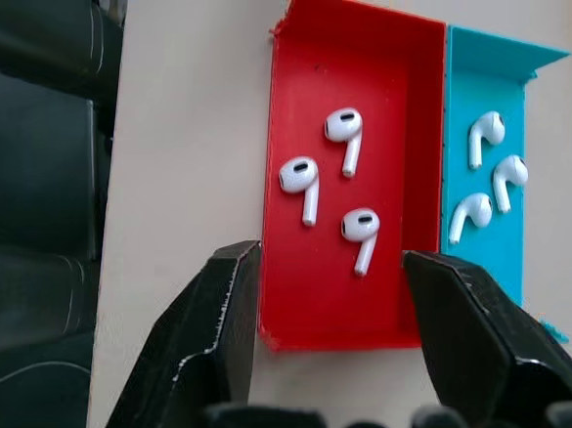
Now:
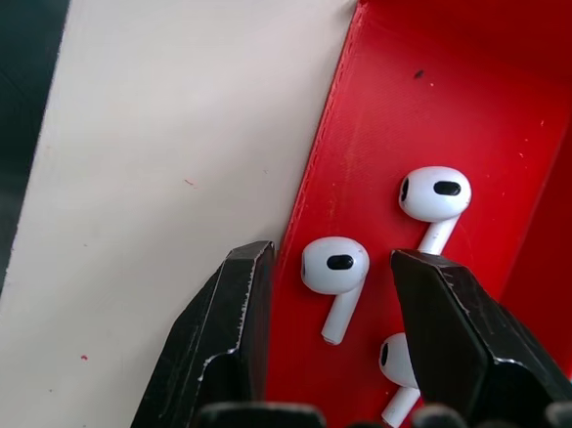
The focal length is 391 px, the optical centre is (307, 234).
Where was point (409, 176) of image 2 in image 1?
[327, 119]
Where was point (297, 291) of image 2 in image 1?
[282, 200]
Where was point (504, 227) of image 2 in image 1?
[390, 140]
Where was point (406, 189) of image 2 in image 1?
[327, 125]
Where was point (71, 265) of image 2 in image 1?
[143, 211]
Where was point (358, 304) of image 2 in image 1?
[319, 201]
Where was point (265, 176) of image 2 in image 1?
[246, 137]
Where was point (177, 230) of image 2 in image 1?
[202, 178]
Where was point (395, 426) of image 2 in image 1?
[363, 271]
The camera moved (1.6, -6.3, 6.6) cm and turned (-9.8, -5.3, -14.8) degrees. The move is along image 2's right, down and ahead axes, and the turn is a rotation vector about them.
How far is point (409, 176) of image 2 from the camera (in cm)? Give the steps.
Match in image 1: (327, 119)
Lens distortion: small
With the camera's turn undone = (327, 119) rotated by (9.8, 5.3, 14.8) degrees = (406, 55)
Disparity in y = 55 - 176 = -121 px
Pixels from centre = 55 - 234 = -179 px
Depth = (focal length * move down - pixels from centre * move ahead) / disparity = (391 * (-6.3) - (-179) * 6.6) / (-121) = (-2463.3 - (-1181.4)) / (-121) = -1281.9 / (-121) = 10.6 cm
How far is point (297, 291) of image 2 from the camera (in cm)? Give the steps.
Match in image 1: (282, 200)
Lens distortion: small
With the camera's turn undone = (282, 200) rotated by (9.8, 5.3, 14.8) degrees = (336, 131)
Disparity in y = 131 - 291 = -160 px
Pixels from centre = 131 - 234 = -103 px
Depth = (focal length * move down - pixels from centre * move ahead) / disparity = (391 * (-6.3) - (-103) * 6.6) / (-160) = (-2463.3 - (-679.8)) / (-160) = -1783.5 / (-160) = 11.1 cm
